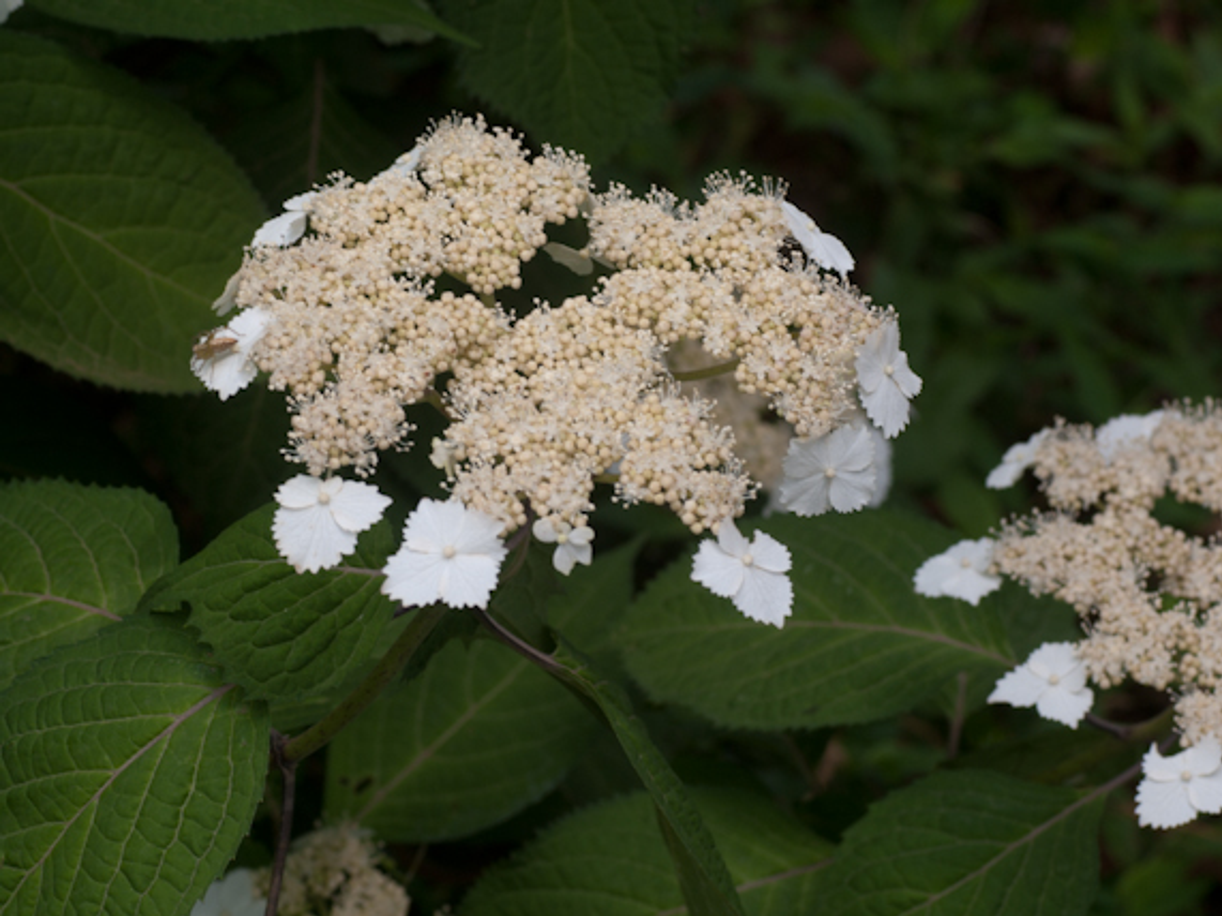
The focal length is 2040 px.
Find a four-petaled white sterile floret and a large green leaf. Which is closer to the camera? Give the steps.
Four-petaled white sterile floret: at (446, 557), depth ≈ 34.7 cm
Large green leaf: at (820, 636), depth ≈ 46.3 cm
Depths: 34.7 < 46.3
Closer: four-petaled white sterile floret
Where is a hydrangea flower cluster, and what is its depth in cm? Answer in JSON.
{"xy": [553, 369], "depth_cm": 36.6}
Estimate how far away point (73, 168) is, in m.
0.449
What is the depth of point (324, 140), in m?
0.512
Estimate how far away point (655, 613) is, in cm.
47.1
